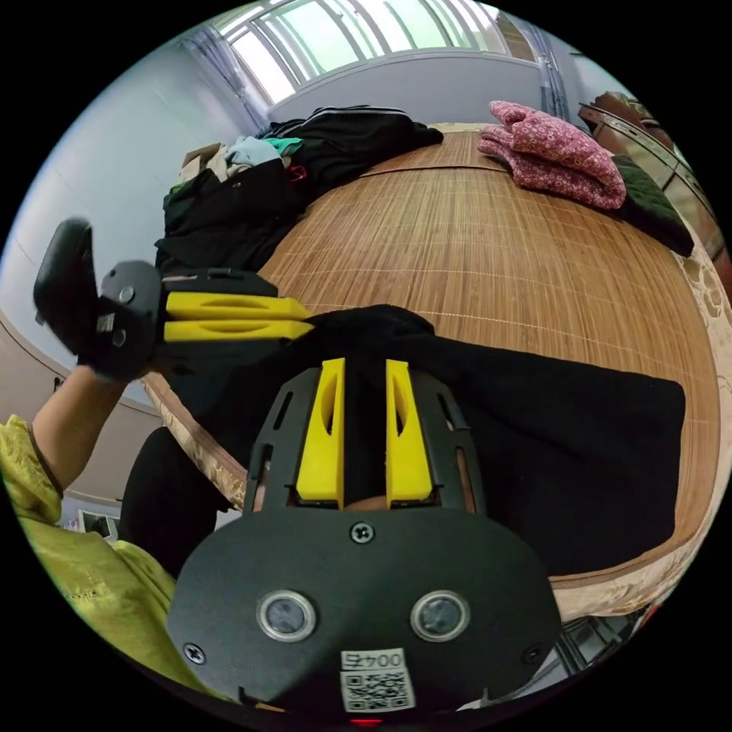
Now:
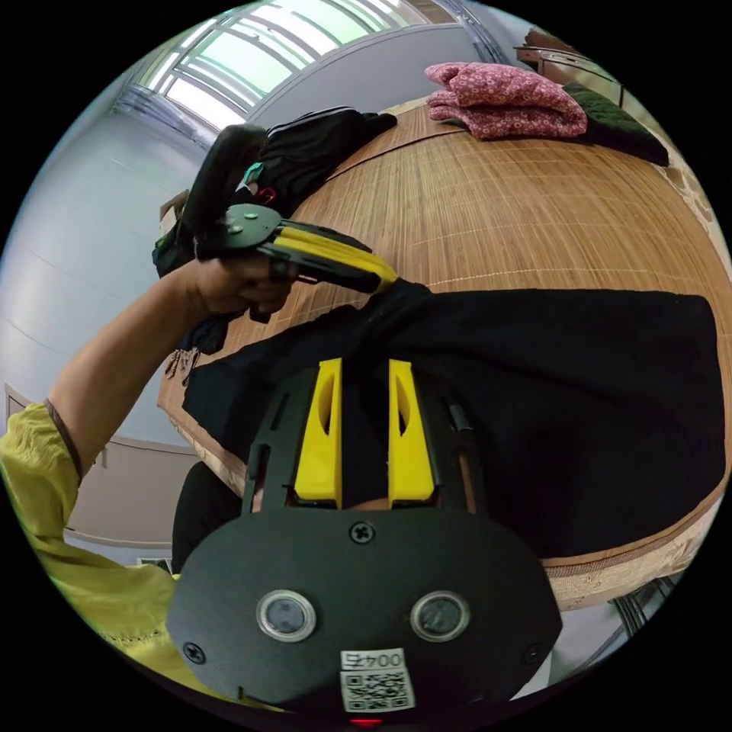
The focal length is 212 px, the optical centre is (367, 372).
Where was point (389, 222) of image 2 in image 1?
[414, 240]
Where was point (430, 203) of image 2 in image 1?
[458, 234]
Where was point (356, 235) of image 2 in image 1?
[379, 243]
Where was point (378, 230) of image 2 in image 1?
[402, 245]
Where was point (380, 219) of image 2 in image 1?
[406, 235]
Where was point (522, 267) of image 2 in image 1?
[526, 321]
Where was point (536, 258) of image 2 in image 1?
[540, 316]
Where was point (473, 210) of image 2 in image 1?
[496, 254]
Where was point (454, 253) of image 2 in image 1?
[469, 291]
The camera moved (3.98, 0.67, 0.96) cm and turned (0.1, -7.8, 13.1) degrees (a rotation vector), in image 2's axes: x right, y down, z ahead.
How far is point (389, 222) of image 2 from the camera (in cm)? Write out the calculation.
In image 1: (414, 240)
Lens distortion: too large to triangulate
Estimated depth ≈ 34.8 cm
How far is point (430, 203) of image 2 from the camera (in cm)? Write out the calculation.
In image 1: (458, 234)
Lens distortion: too large to triangulate
Estimated depth ≈ 30.9 cm
